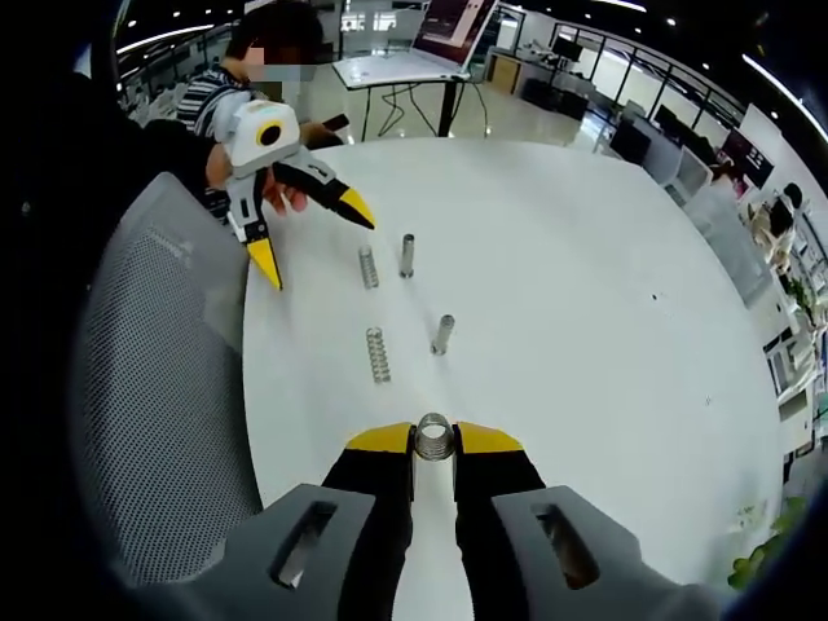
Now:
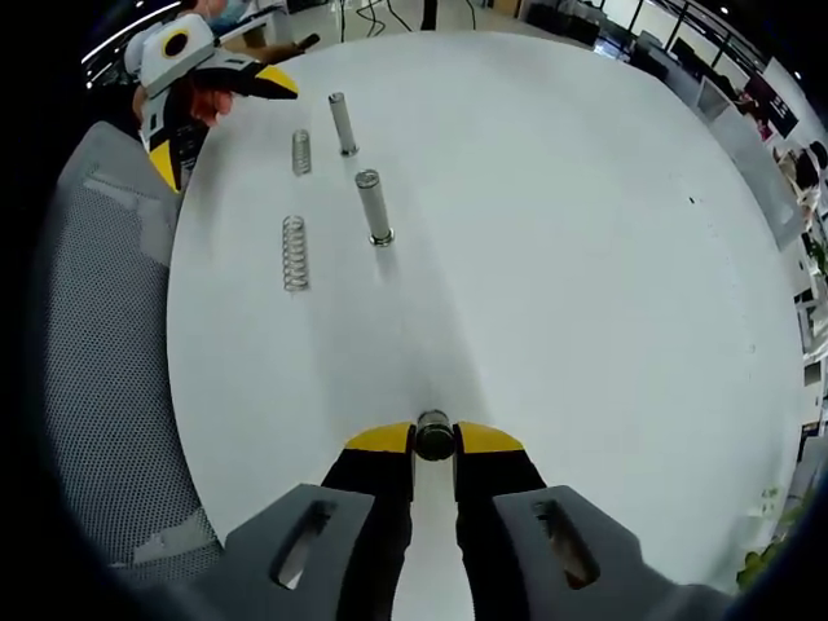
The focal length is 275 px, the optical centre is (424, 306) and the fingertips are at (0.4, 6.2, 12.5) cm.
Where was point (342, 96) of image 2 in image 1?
[412, 238]
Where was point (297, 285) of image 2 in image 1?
[382, 377]
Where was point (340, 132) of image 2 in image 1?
[400, 258]
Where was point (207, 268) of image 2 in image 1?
[293, 352]
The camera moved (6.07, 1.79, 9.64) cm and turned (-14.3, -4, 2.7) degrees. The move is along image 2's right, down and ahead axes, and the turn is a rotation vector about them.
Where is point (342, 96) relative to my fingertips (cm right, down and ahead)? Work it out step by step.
In image 1: (412, 238)
Lens distortion: too large to triangulate
Depth ~ 14.8 cm
Right of the camera ~ -5.9 cm
Down from the camera ~ -15.1 cm
From the fingertips = (right, down, depth) - fingertips = (-5.9, -15.1, 14.8) - (0.4, 6.2, 12.5) = (-6.3, -21.3, 2.3) cm
Between the fingers? no
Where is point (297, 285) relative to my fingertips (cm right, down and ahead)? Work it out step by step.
In image 1: (382, 377)
Lens distortion: too large to triangulate
Depth ~ 16.4 cm
Right of the camera ~ -8.2 cm
Down from the camera ~ -1.4 cm
From the fingertips = (right, down, depth) - fingertips = (-8.2, -1.4, 16.4) - (0.4, 6.2, 12.5) = (-8.6, -7.6, 3.9) cm
Between the fingers? no
